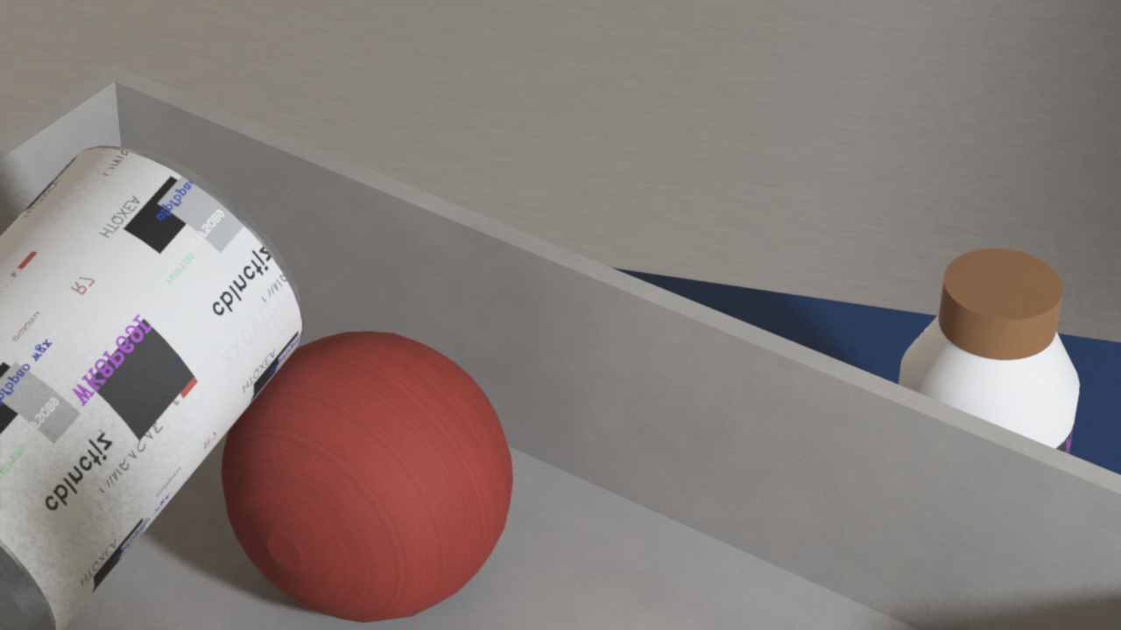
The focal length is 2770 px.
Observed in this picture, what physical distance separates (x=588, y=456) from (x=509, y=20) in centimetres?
145.5

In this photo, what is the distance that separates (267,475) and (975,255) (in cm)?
18.9

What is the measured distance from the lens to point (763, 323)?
2.779 feet

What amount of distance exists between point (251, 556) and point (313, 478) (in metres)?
0.039

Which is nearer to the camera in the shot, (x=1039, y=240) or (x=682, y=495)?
(x=682, y=495)

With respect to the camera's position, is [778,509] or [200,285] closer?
[200,285]

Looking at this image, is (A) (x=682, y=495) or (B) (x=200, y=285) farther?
(A) (x=682, y=495)

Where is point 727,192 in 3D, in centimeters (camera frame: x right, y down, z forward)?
(12.2, -9.0, 202.2)

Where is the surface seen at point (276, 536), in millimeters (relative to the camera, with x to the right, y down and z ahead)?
(-72, 56, 700)

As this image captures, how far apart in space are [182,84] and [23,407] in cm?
150.8

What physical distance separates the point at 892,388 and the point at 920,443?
0.015m

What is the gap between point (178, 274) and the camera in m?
0.663

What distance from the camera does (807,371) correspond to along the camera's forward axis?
28.00 inches

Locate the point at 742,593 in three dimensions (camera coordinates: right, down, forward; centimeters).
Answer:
(4.9, 7.5, 74.7)

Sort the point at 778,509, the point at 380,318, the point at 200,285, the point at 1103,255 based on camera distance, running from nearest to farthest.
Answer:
1. the point at 200,285
2. the point at 778,509
3. the point at 380,318
4. the point at 1103,255

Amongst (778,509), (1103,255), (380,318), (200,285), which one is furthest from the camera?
(1103,255)

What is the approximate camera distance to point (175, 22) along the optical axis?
2194 mm

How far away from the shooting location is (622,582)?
75.0 centimetres

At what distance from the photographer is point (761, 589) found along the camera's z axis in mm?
749

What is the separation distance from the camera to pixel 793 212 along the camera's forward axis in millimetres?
2003

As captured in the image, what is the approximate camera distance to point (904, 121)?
2.100 m

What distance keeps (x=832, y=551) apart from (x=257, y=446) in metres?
0.158

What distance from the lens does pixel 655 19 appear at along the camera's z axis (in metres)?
2.210
